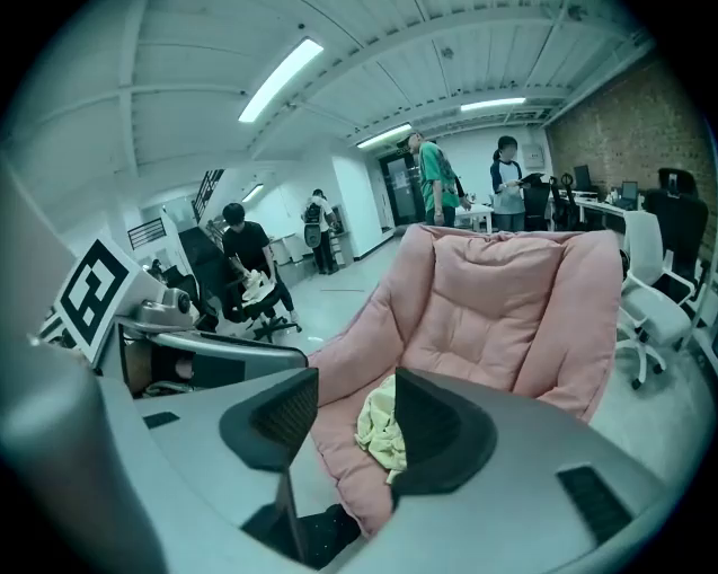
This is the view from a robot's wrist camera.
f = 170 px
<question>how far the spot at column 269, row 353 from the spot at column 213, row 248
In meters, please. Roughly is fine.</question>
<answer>1.9</answer>
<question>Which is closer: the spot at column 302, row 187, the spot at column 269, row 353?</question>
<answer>spot at column 269, row 353</answer>
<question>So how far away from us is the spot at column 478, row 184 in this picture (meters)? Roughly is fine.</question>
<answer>3.3</answer>
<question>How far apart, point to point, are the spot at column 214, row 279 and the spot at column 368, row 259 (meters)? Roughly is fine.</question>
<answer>2.8</answer>
